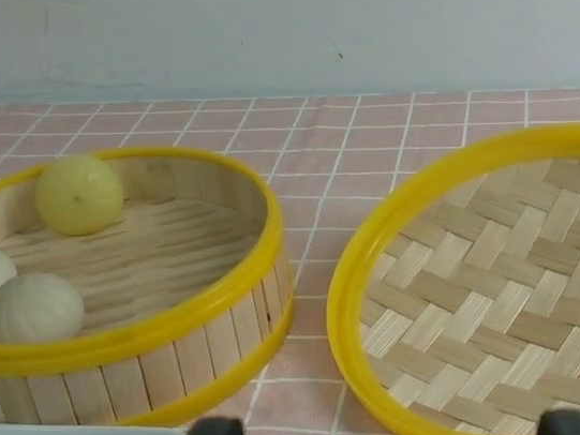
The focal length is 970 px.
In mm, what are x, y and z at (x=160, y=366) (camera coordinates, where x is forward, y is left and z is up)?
(499, 66, -76)

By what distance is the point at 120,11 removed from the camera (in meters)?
0.872

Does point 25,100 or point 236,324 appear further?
point 25,100

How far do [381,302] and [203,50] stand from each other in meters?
0.398

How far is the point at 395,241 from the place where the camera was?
1.913ft

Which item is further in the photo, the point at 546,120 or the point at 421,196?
the point at 546,120

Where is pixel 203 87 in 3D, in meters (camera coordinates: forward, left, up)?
(0.895, 0.079, 0.119)

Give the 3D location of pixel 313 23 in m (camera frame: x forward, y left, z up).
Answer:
(0.837, -0.020, 0.167)

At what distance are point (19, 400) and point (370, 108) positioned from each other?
431mm

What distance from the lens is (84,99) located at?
929mm

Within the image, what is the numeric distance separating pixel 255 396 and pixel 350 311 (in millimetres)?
73

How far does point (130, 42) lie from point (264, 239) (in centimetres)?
40.6

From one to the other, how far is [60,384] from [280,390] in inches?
4.55

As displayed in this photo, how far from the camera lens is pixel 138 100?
0.916 metres

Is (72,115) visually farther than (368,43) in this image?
Yes

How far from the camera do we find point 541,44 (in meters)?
0.803

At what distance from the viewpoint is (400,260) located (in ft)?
1.882

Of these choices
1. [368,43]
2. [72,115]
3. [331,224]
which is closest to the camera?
[331,224]

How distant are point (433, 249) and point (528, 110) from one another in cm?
26.1

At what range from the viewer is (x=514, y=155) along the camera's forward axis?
22.89 inches

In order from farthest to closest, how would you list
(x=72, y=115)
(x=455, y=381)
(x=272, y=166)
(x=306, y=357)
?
(x=72, y=115) → (x=272, y=166) → (x=306, y=357) → (x=455, y=381)

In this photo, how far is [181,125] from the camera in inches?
33.62

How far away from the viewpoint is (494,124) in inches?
30.27
